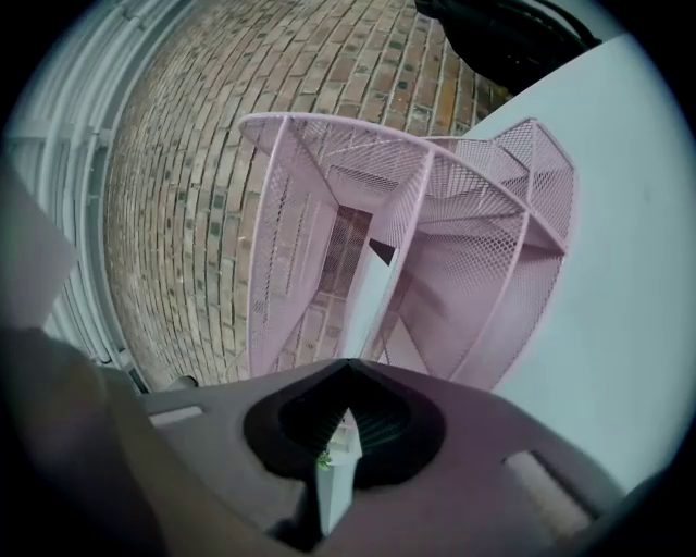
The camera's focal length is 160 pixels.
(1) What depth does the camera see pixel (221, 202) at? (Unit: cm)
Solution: Approx. 37.0cm
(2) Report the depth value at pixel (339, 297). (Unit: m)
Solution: Approx. 0.437m
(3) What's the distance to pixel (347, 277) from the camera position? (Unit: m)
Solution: Approx. 0.420m
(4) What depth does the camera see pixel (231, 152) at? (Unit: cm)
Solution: Approx. 32.9cm
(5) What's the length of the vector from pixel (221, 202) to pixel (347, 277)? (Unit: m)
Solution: Approx. 0.414m
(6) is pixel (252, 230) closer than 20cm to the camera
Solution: No
